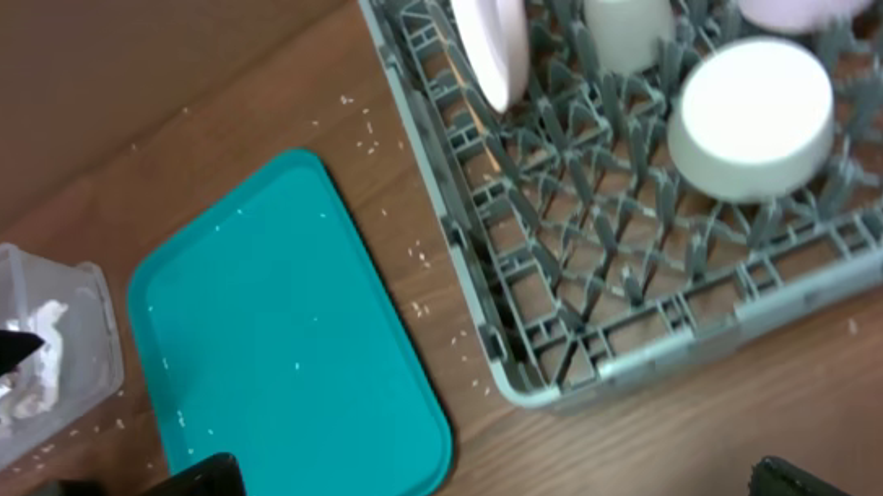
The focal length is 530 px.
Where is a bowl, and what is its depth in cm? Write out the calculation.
Location: (752, 119)
Edge pixels: (750, 38), (750, 202)
Size in the image = 202 - 38 = 164 px
Real size ≈ 11.9 cm
Distance from the camera = focal length × real size / size in the image = 530 × 11.9 / 164 = 38.5 cm
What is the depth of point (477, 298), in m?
0.393
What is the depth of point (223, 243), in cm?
61.6
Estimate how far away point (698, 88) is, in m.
0.393
